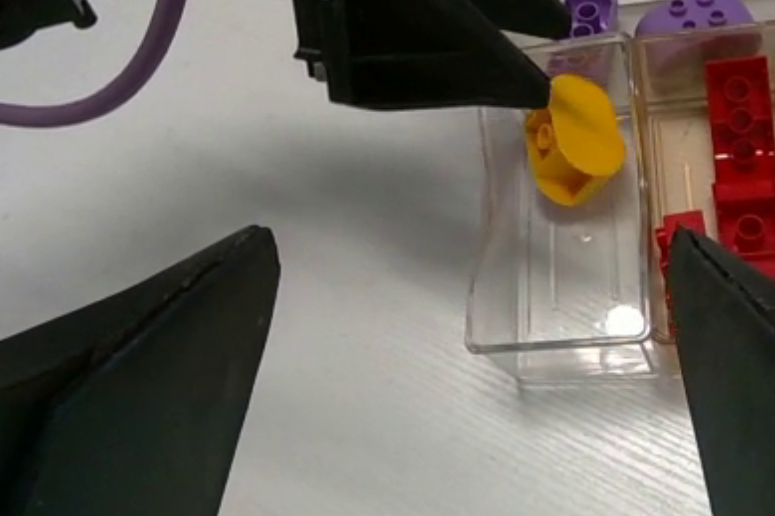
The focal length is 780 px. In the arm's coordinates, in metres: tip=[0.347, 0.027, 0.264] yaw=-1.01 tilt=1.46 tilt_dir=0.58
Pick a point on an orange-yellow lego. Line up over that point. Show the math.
Orange-yellow lego: pixel (576, 150)
Going straight down, the gripper lands at: (594, 488)
Gap right in the image: about 0.005 m (measured parallel to the ground, though from here the point appears left of the landing spot)
Gap up in the image: about 0.151 m
Image right, in the arm's axes = (cos(yaw), sin(yaw)) = (cos(-1.01), sin(-1.01)) = (0.532, -0.847)
Image up, in the arm's axes = (-sin(yaw), cos(yaw)) = (0.847, 0.532)
Move = gap right * image right + gap up * image up = 0.005 * (0.532, -0.847) + 0.151 * (0.847, 0.532) = (0.131, 0.076) m
Target = tip + move = (0.347, 0.027) + (0.131, 0.076) = (0.478, 0.103) m
Length of the move = sqrt(0.131^2 + 0.076^2) = 0.151 m
Lined up already (within 0.02 m)? 0.151 >= 0.02, so no
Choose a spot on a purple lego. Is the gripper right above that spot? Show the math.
Purple lego: pixel (594, 8)
Going straight down, the gripper lands at: (594, 488)
Gap right in the image: about 0.018 m
Gap up in the image: about 0.262 m
Image right, in the arm's axes = (cos(yaw), sin(yaw)) = (cos(-1.01), sin(-1.01)) = (0.532, -0.847)
Image up, in the arm's axes = (-sin(yaw), cos(yaw)) = (0.847, 0.532)
Move = gap right * image right + gap up * image up = 0.018 * (0.532, -0.847) + 0.262 * (0.847, 0.532) = (0.231, 0.124) m
Target = tip + move = (0.347, 0.027) + (0.231, 0.124) = (0.578, 0.151) m
Length of the move = sqrt(0.231^2 + 0.124^2) = 0.262 m
Lined up (within 0.02 m)? 0.262 >= 0.02, so no
